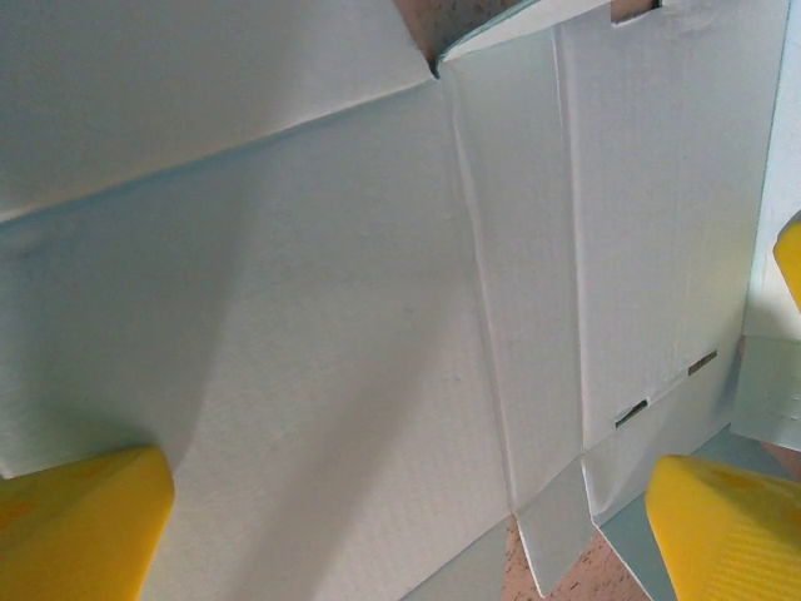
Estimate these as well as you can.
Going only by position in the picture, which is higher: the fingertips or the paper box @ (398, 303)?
the paper box @ (398, 303)
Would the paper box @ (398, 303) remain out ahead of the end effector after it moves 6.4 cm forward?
no
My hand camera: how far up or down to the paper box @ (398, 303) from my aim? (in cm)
up 1.8 cm
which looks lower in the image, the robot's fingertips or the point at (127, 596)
the point at (127, 596)
